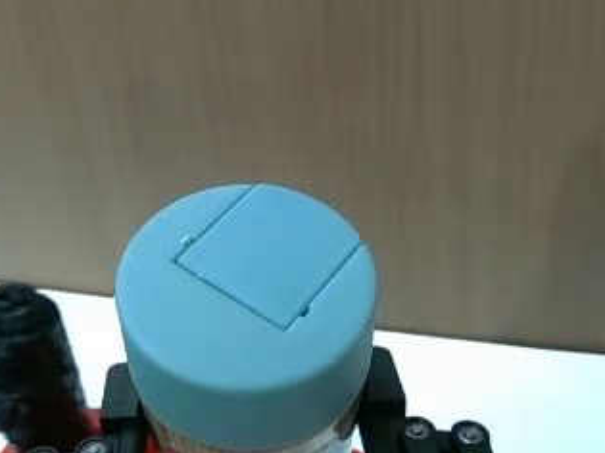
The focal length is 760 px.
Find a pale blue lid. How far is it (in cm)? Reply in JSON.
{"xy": [246, 283], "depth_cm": 13.2}
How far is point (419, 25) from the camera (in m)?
0.420
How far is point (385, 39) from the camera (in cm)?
43.1
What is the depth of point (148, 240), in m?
0.139
